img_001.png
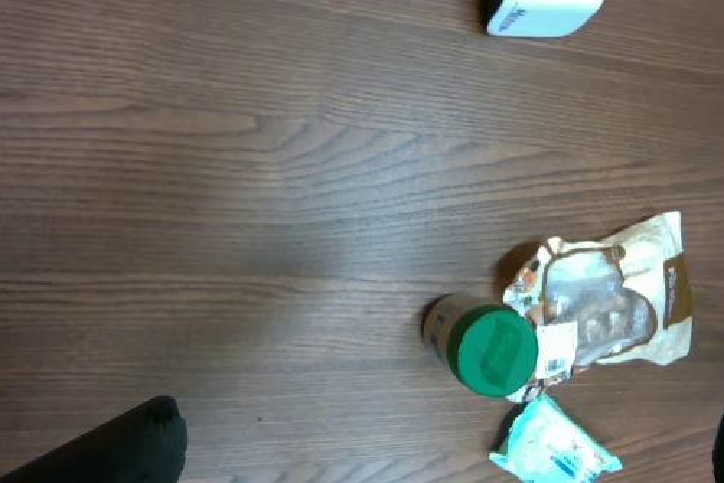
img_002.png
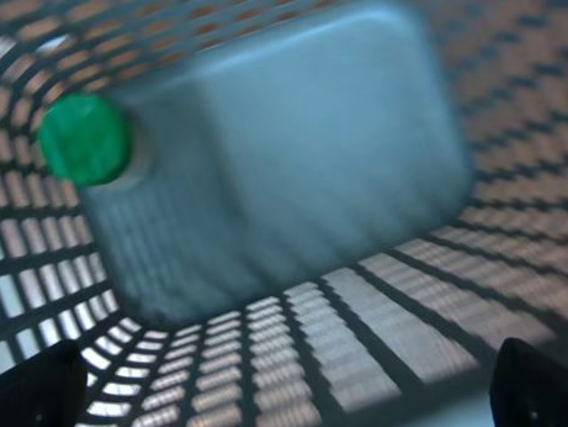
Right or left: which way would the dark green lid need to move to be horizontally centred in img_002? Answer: Right.
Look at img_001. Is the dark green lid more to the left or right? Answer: Right.
